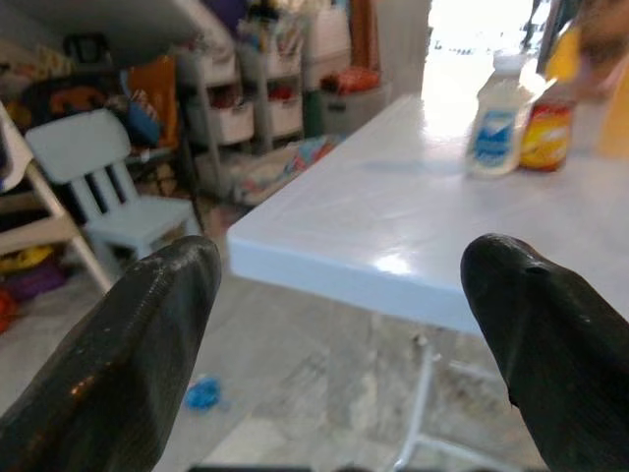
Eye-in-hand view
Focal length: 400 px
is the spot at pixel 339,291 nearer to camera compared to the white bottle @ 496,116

yes

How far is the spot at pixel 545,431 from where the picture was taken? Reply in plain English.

The depth is 2.9 in.

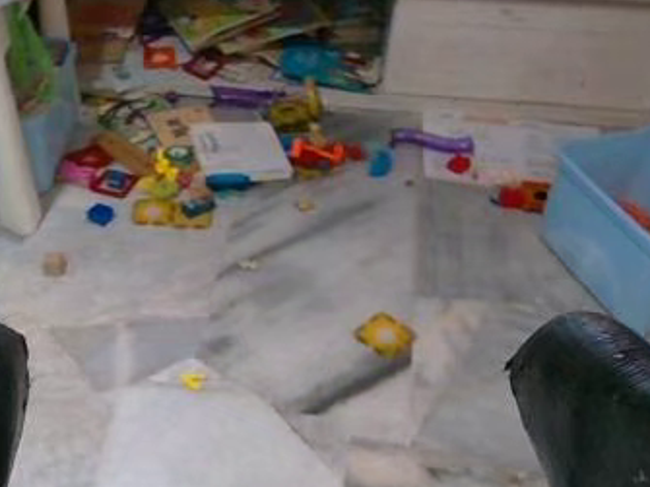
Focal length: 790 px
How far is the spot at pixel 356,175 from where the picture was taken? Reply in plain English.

The depth is 59.7 in.

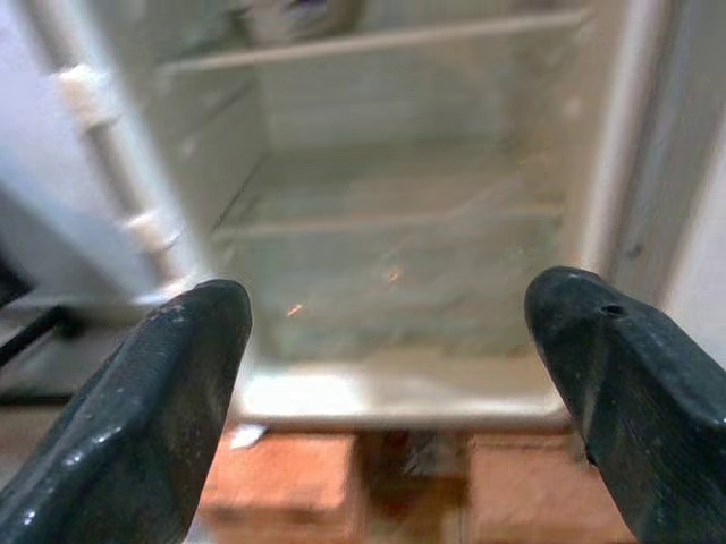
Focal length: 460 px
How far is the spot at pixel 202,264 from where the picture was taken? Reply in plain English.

The depth is 20.4 in.

